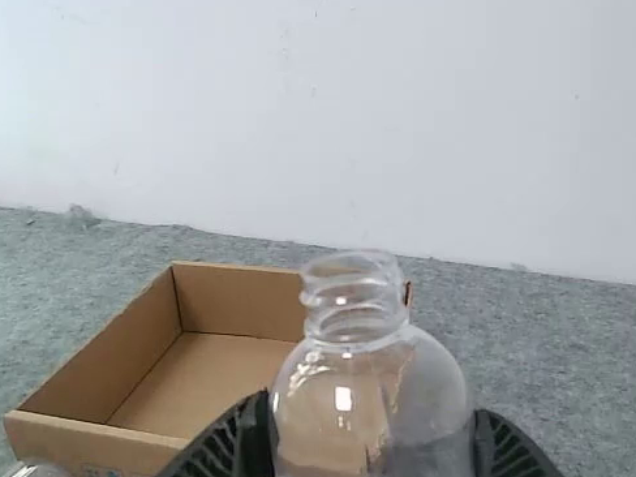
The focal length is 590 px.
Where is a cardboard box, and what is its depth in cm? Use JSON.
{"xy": [89, 364], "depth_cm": 29.1}
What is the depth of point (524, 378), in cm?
32.1
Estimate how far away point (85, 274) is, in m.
0.452
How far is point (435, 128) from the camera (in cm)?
41.2
